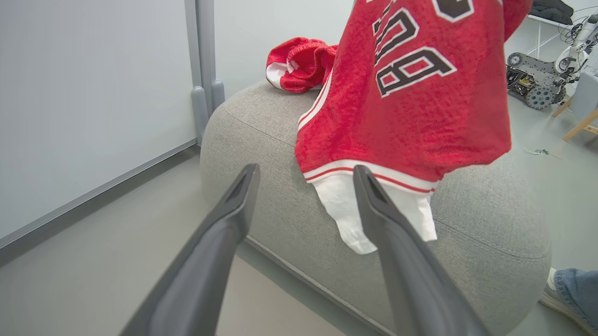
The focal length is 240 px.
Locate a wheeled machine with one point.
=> x=529, y=82
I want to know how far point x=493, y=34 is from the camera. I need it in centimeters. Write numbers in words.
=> Fifteen centimetres.
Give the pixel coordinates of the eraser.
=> No eraser visible.
